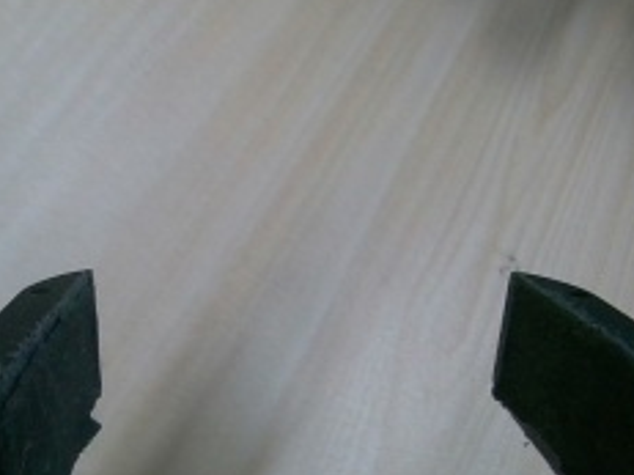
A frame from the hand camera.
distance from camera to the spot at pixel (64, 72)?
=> 16.7 centimetres
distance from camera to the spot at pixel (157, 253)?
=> 15.5 centimetres
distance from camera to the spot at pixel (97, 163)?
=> 15.9 centimetres
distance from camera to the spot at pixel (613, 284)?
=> 21.3 centimetres
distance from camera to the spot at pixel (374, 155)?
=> 19.7 centimetres
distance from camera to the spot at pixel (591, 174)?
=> 23.2 centimetres
